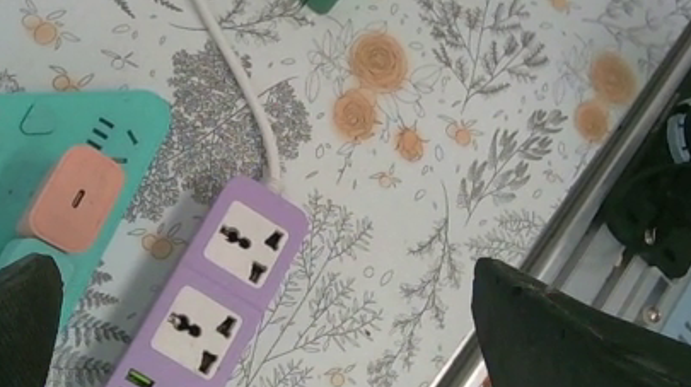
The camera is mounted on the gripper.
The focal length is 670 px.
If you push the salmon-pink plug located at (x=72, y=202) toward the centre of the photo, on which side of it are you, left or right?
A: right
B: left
B: left
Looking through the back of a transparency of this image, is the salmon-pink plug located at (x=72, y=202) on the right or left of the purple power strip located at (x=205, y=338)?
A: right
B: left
A: right
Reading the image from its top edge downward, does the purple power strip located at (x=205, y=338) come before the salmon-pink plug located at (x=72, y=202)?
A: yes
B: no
B: no
